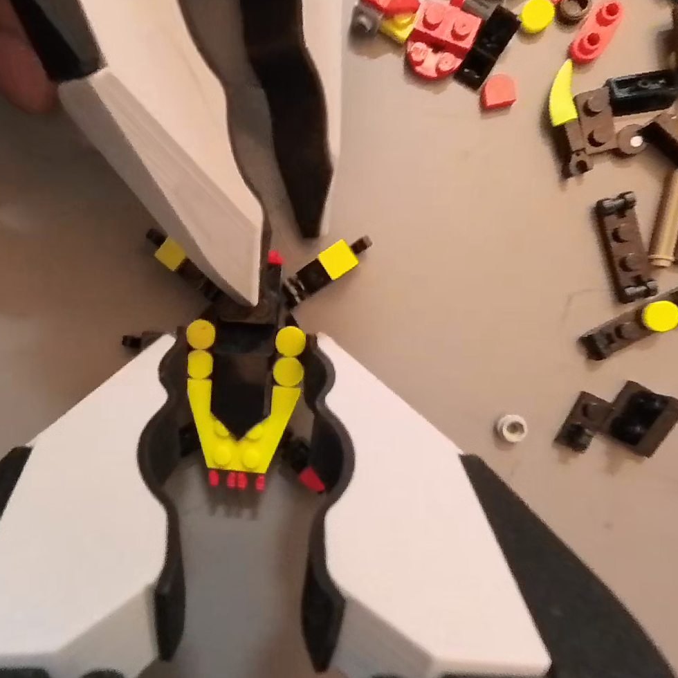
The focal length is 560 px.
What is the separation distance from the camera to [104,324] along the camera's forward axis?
16.4cm

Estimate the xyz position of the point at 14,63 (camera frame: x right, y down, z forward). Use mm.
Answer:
(-65, -53, 106)

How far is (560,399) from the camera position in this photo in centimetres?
17.2

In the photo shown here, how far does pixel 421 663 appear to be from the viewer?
6.3 centimetres

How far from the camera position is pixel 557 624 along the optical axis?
0.226 ft

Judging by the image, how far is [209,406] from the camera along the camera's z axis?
14.6 cm

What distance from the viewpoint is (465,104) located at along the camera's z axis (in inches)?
6.67

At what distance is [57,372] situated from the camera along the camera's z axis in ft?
0.535

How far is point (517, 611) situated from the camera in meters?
0.070

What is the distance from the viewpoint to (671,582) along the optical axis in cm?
17.3
